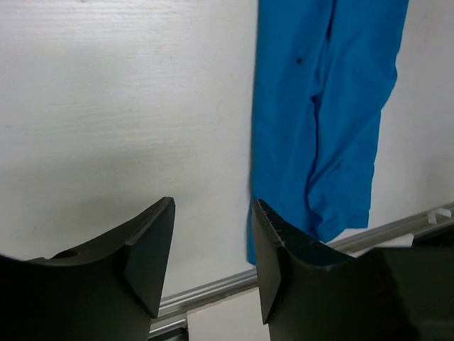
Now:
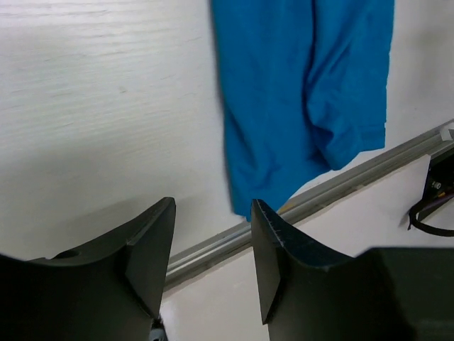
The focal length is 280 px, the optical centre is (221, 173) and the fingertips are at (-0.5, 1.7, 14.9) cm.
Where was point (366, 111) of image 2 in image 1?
[354, 201]
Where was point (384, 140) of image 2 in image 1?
[368, 222]
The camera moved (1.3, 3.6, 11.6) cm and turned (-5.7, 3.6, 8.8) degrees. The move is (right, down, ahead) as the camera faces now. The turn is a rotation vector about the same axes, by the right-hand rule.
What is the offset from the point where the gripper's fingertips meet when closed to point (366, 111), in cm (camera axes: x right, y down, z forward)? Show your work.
Same point in image 1: (354, 201)
Lens distortion: small
Without the rotation = (354, 201) rotated by (5.7, -3.6, -8.8) degrees = (333, 154)
Disparity in y = 154 - 111 = 43 px
Pixels from centre = 154 - 173 = -19 px
Depth = (focal length * move down - pixels from centre * move ahead) / disparity = (280 * 3.6 - (-19) * 11.6) / 43 = (1008 - (-220.4)) / 43 = 1228.4 / 43 = 28.6 cm
Right of the camera ~ 15.0 cm
Down from the camera ~ -6.4 cm
Offset = (right, down, depth) - fingertips = (15.0, -6.4, 28.6) - (-0.5, 1.7, 14.9) = (15.5, -8.1, 13.7) cm
Between the fingers? no
